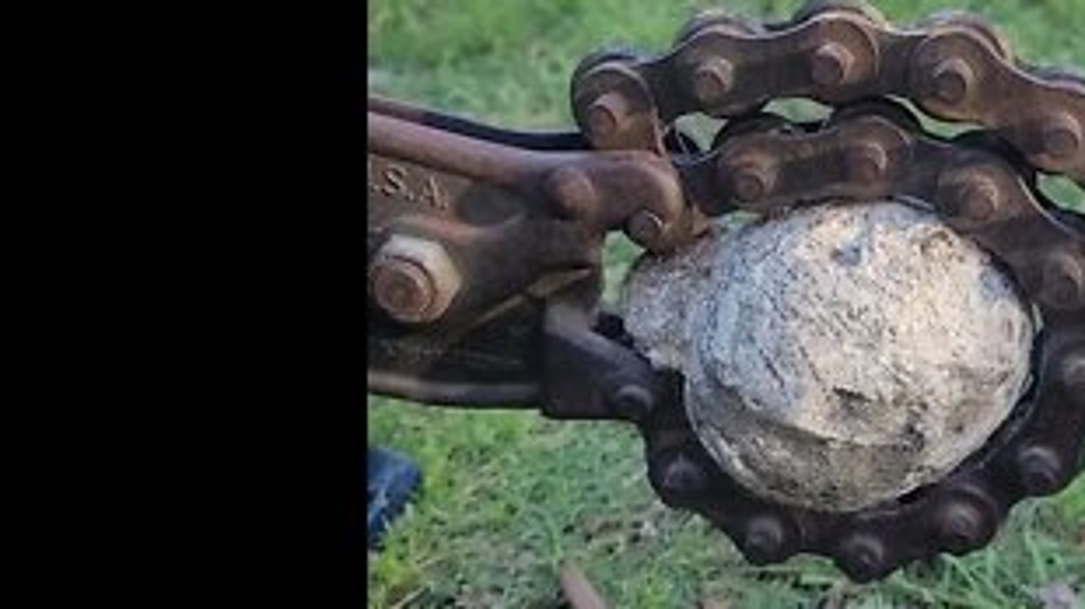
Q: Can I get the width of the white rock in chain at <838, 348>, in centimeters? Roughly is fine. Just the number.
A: 9
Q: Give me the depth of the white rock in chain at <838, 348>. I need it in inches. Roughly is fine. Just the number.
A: 30
